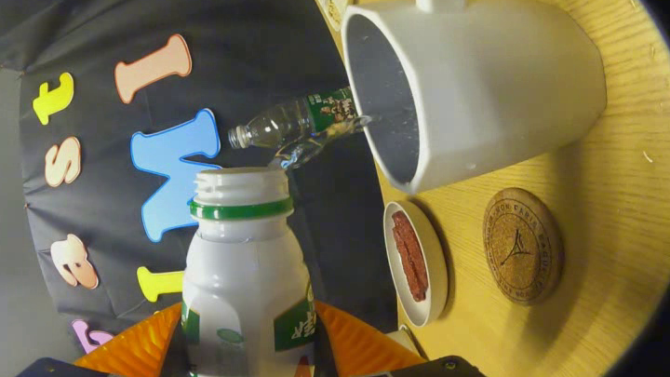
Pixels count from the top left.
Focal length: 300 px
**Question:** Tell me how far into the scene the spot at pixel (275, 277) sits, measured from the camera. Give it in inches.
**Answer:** 3.9 inches

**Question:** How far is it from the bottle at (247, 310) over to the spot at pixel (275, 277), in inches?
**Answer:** 0.6 inches

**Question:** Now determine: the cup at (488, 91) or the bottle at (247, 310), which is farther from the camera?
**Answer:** the bottle

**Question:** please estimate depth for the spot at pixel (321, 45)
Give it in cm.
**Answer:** 69.9 centimeters

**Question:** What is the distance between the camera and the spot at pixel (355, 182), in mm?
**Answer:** 696 millimeters

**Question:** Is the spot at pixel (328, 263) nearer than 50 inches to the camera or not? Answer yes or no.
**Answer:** yes

